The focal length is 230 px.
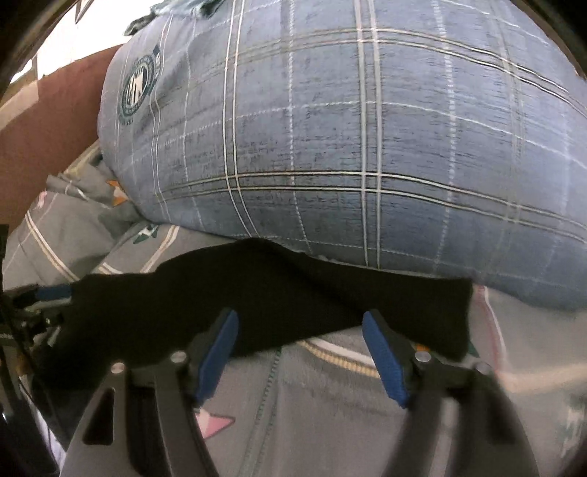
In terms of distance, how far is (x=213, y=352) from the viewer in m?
0.079

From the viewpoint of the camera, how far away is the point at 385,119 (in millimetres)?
173

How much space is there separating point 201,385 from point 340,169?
8.27 inches

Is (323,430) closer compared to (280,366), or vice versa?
(323,430)

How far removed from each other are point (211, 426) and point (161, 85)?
0.445 meters

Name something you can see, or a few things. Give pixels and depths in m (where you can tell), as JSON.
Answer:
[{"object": "pillow", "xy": [349, 139], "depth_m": 0.195}, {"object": "black pant leg", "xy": [330, 290], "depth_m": 0.206}, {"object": "brown headboard", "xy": [48, 132]}]

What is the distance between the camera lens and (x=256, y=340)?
179 millimetres

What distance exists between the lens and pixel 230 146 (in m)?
0.242

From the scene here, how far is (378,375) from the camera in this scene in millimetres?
149

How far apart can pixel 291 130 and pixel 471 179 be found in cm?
18.9

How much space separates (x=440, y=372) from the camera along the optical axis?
61 mm

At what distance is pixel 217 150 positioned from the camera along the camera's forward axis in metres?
0.249

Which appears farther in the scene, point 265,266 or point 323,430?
point 265,266

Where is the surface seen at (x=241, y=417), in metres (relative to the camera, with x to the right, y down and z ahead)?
(-0.044, 0.128, 0.133)

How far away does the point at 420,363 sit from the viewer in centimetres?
6.8

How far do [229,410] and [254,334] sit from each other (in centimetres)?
7.1

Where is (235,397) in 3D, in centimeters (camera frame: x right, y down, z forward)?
(-5.0, 11.8, 14.6)

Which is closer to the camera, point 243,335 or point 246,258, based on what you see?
point 243,335
